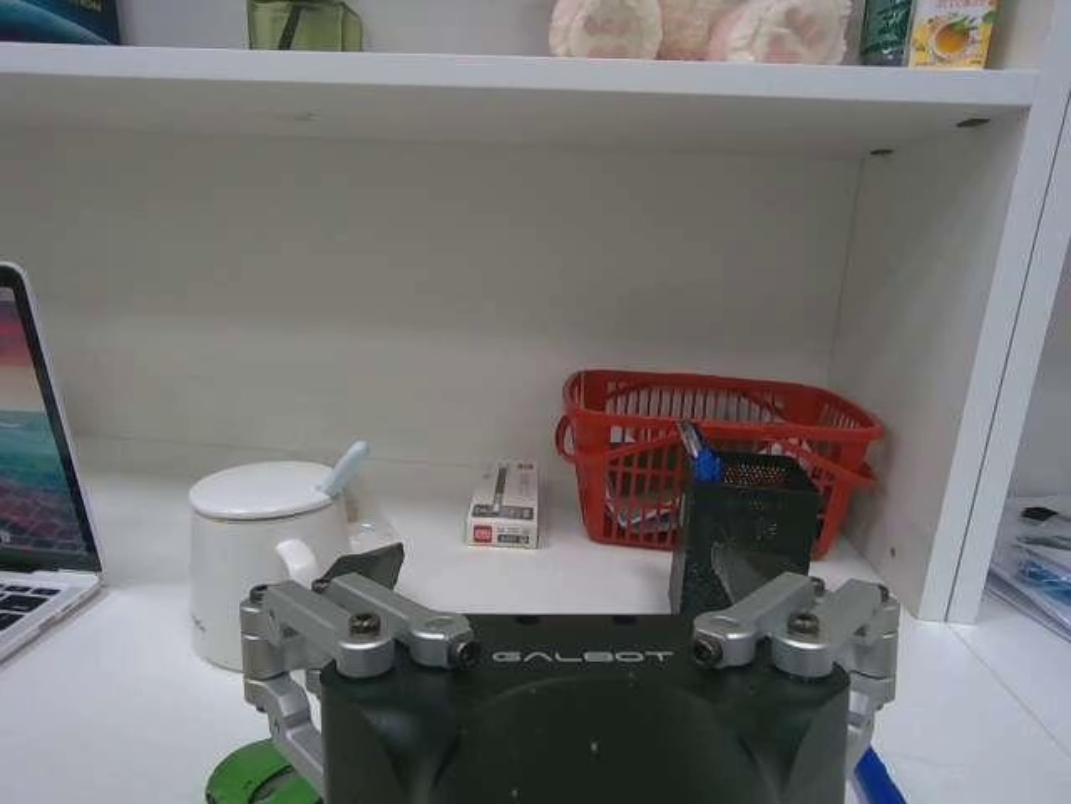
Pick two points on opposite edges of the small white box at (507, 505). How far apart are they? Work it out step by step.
Actual span ≈ 5.9 cm
Edges: (469, 505), (539, 505)
Span in the image = 539 - 469 = 70 px
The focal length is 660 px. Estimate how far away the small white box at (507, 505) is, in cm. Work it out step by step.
Depth = focal length · actual span / span in the image = 660 · 5.9 / 70 = 55.6 cm
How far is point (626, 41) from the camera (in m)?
0.410
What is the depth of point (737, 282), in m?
0.633
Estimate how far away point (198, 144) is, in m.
0.650
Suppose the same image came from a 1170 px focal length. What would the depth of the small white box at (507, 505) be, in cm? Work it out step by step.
Depth = focal length · actual span / span in the image = 1170 · 5.9 / 70 = 98.6 cm
